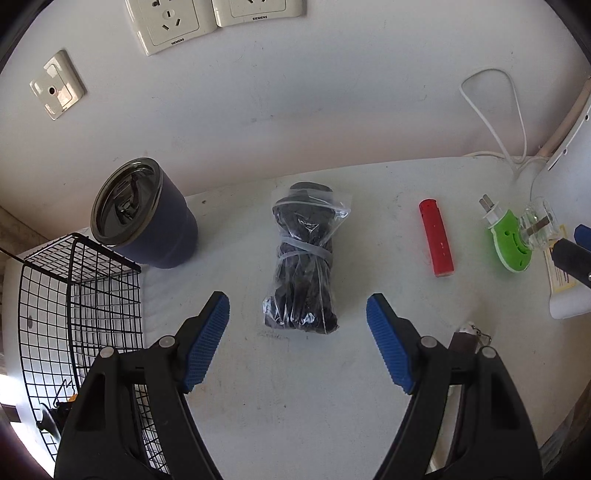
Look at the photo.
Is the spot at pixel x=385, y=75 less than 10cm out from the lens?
nope
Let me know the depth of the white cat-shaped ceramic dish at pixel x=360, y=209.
There isn't a white cat-shaped ceramic dish in this view.
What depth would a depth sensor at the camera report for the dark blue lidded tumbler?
12.3cm
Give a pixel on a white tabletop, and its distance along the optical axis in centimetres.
x=259, y=406, 14.7cm
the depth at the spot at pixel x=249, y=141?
30.1cm
